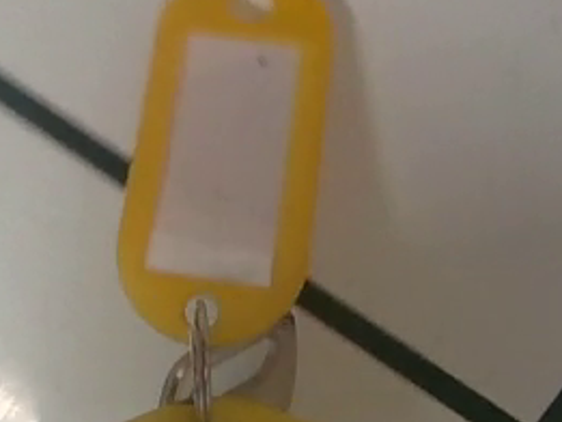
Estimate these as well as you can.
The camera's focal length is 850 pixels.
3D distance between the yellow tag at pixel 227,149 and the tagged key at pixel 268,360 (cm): 3.1
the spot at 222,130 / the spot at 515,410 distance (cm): 5.5
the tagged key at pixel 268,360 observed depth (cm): 11.7
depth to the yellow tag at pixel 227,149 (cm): 10.5
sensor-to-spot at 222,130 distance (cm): 10.6
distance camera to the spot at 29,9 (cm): 10.9
